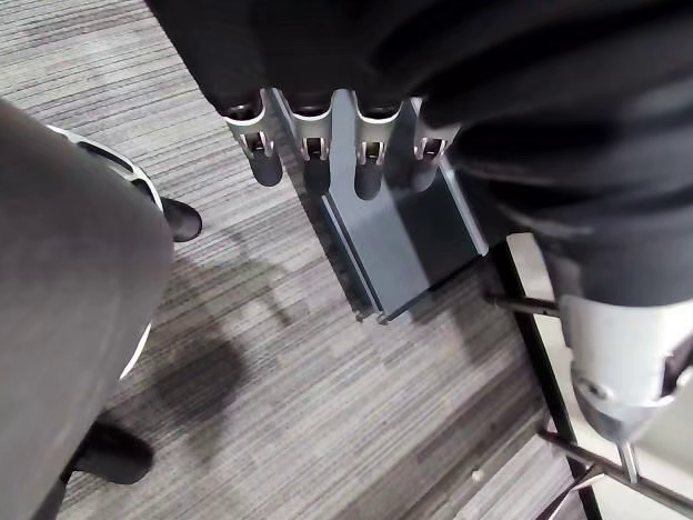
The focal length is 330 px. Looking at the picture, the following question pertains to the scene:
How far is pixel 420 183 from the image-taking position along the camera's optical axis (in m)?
0.160

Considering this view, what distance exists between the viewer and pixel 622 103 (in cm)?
5.0

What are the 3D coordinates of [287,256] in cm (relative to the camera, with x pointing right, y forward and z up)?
(-10.6, 61.5, 0.7)

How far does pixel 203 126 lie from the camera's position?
569mm

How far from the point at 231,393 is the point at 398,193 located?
43.5 cm

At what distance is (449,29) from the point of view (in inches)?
2.20

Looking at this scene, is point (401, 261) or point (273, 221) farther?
point (273, 221)

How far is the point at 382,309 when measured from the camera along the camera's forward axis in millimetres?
518

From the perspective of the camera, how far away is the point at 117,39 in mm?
528

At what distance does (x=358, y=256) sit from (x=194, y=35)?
440 mm

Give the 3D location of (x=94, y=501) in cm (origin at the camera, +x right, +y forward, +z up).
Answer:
(-37.8, 50.5, -36.4)

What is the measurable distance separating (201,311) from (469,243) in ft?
1.530

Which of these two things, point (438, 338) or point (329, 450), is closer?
point (329, 450)

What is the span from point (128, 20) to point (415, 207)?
52.3cm

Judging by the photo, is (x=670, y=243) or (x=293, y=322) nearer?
(x=670, y=243)

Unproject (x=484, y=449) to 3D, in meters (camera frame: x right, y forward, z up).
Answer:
(0.322, 0.765, -0.441)

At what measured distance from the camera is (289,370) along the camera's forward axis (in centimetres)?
61.1

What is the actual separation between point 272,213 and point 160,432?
398 mm

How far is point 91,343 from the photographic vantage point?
15.1 cm

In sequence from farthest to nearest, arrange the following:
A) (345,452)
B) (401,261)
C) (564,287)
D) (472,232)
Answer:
(345,452)
(472,232)
(401,261)
(564,287)

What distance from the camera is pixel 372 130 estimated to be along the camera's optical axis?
0.411 feet

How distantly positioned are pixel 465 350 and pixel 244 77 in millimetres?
771

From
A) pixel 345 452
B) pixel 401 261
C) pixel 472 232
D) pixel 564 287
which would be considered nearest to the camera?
pixel 564 287
